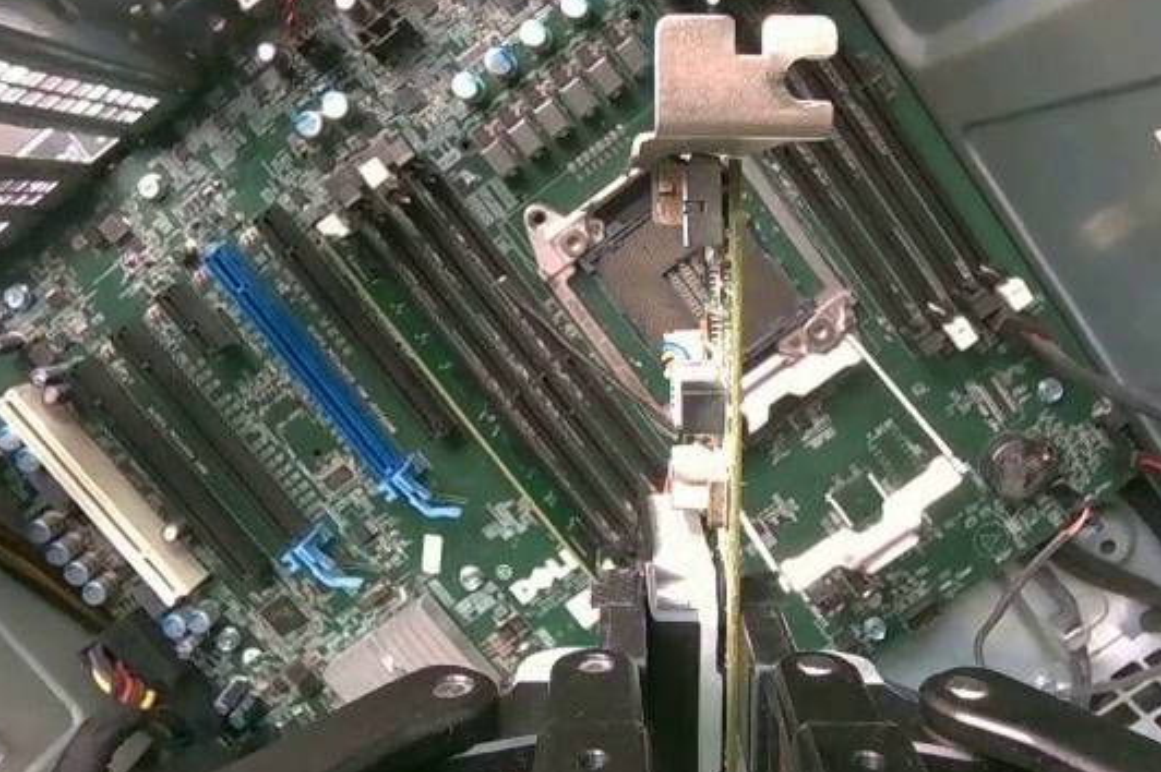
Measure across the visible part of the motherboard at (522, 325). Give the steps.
Physical size ≈ 31.9 cm
Endpoints: (82, 590), (912, 91)
Apparent size = √((912 - 82)² + (590 - 91)²) = 968 px
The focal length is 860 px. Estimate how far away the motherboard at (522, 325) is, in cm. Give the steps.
Depth = focal length × physical size / apparent size = 860 × 31.9 / 968 = 28.3 cm
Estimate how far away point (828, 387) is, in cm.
28.3
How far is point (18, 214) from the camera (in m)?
0.260
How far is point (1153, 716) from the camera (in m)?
0.286
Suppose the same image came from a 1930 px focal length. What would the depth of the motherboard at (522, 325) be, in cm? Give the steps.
Depth = focal length × physical size / apparent size = 1930 × 31.9 / 968 = 63.6 cm
